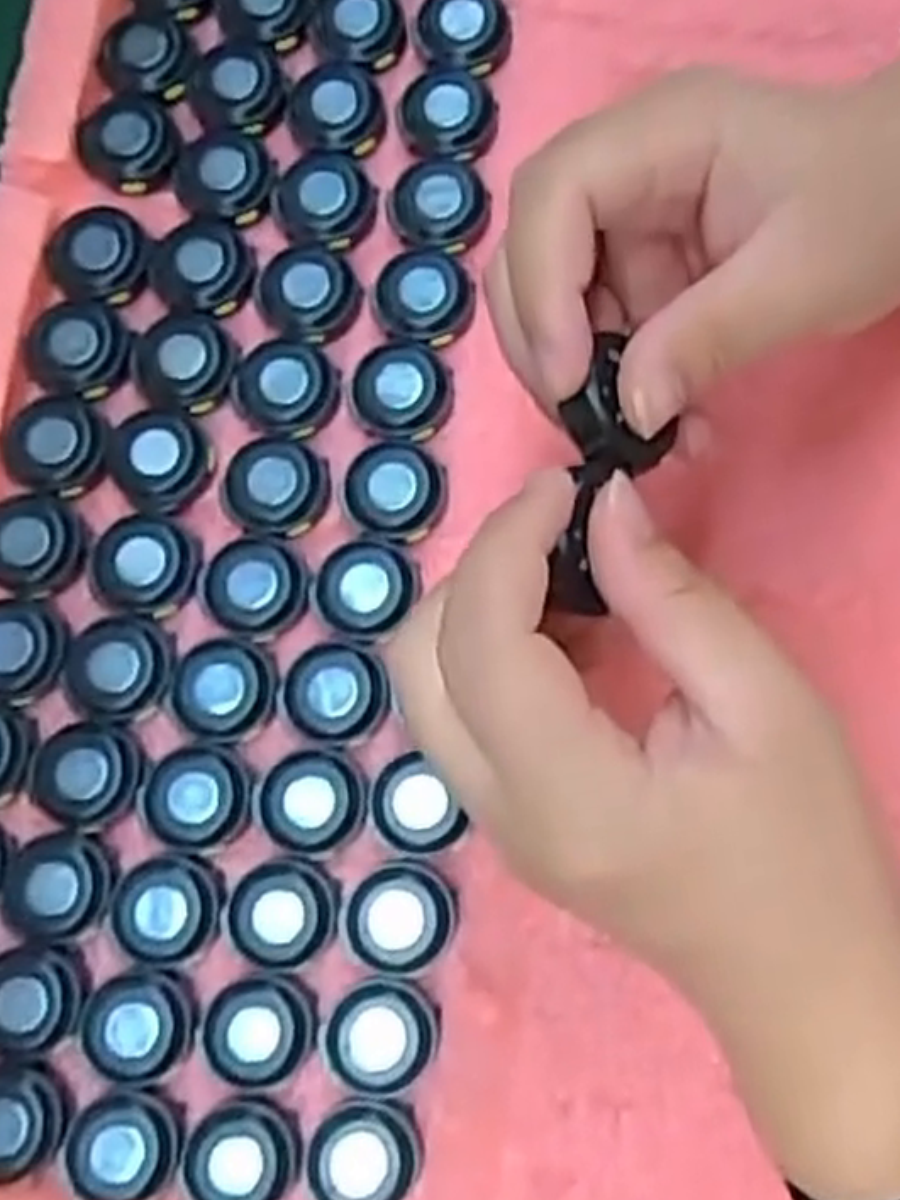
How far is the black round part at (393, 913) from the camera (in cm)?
34.4
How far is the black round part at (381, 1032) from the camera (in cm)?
33.9
